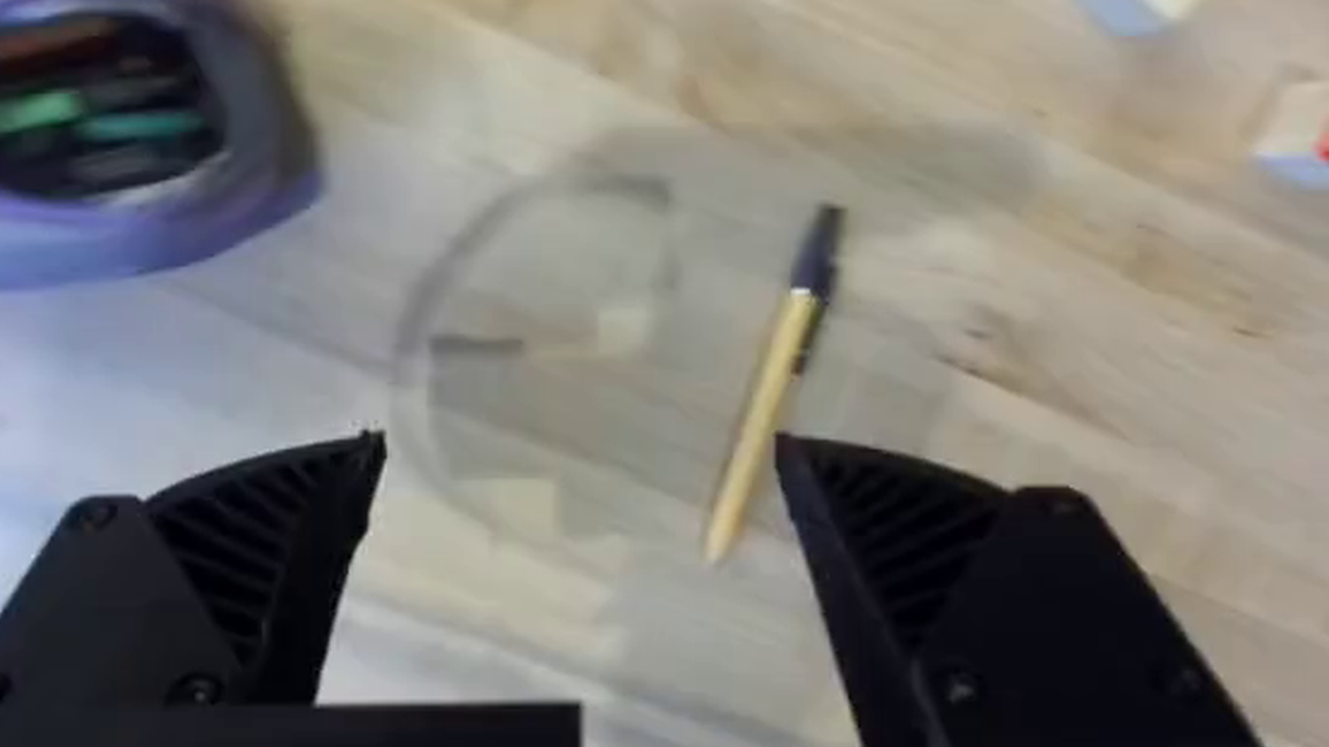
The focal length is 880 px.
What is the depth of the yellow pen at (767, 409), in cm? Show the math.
Real size ≈ 14.8 cm
Edge pixels: (715, 561), (837, 207)
Size in pixels = √((837 - 715)² + (561 - 207)²) = 374 px
Distance = focal length · real size / size in pixels = 880 · 14.8 / 374 = 34.8 cm
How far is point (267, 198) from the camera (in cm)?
33.0
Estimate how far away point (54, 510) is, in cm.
35.6
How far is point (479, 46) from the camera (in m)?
0.32
